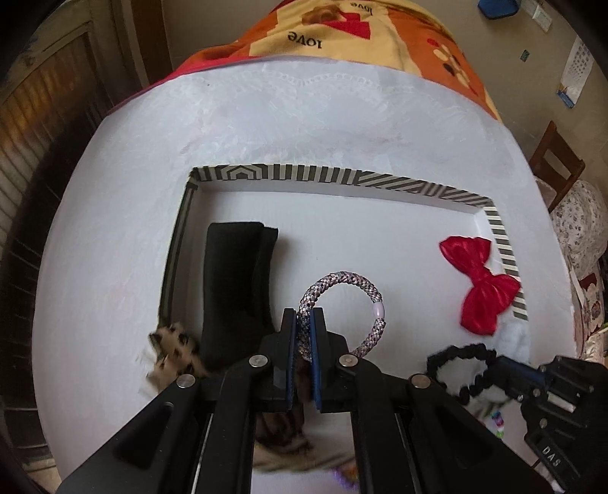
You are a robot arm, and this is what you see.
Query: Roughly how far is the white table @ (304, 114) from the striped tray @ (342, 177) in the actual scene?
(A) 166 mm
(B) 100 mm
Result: B
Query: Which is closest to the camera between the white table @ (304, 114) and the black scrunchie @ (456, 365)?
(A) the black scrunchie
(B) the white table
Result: A
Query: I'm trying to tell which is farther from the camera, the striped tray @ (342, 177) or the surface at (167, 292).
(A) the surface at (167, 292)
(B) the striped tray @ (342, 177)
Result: B
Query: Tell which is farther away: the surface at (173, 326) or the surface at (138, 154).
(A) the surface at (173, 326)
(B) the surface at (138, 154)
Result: B
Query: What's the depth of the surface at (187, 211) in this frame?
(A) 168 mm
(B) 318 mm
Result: A
